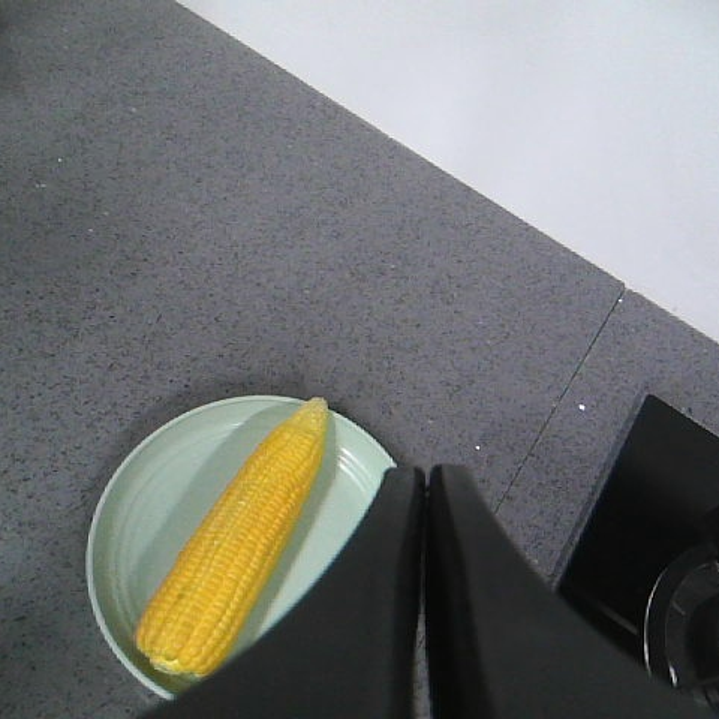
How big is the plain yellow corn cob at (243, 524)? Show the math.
Physical span ~ 17.6 cm
Opposite edges: (166, 670), (309, 400)
Span in pixels = sqrt((309 - 166)**2 + (670 - 400)**2) = 306 px
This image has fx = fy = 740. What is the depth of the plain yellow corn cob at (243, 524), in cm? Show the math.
Depth = focal length * physical span / span in pixels = 740 * 17.6 / 306 = 42.6 cm
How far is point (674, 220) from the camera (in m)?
0.627
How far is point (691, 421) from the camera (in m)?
0.622
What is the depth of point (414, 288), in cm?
62.3
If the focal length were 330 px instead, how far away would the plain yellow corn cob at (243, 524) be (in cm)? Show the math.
Depth = focal length * physical span / span in pixels = 330 * 17.6 / 306 = 19.0 cm
